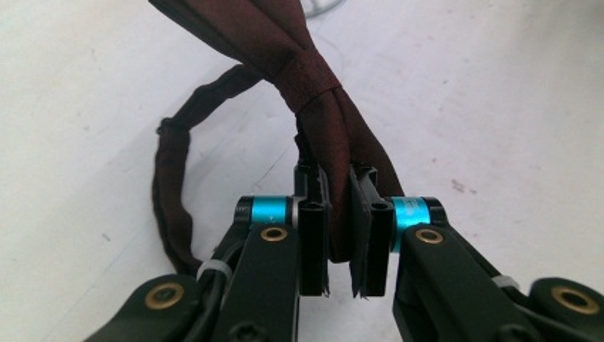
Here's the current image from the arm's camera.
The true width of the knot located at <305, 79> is 16 millimeters.
